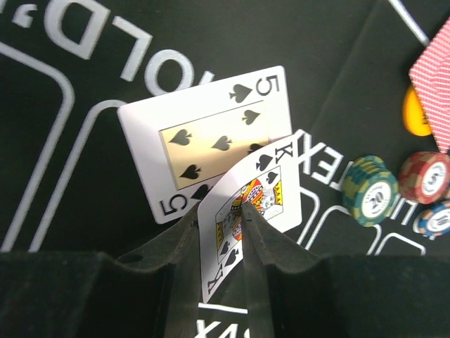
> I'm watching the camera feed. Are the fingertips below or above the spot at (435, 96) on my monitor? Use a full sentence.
In the picture, the fingertips are below the spot at (435, 96).
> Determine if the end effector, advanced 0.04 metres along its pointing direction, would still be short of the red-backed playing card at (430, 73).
Yes
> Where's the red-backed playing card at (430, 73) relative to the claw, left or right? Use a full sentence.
Relative to the gripper, the red-backed playing card at (430, 73) is on the right.
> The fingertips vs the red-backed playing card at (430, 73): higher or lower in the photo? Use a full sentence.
The fingertips are lower in the photo.
